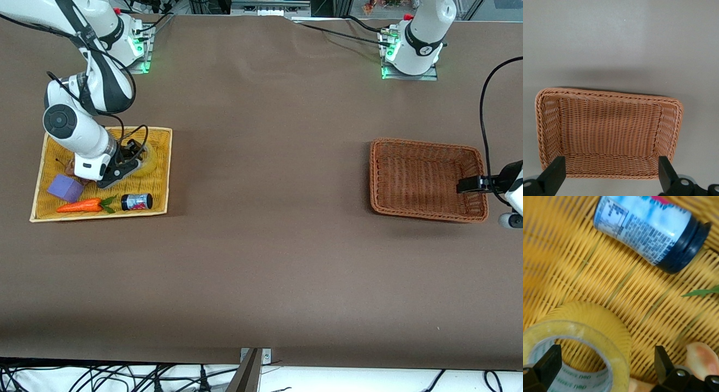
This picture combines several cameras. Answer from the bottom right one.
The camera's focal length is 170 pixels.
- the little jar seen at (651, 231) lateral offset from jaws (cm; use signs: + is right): +3.2
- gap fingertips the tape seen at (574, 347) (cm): 6.1
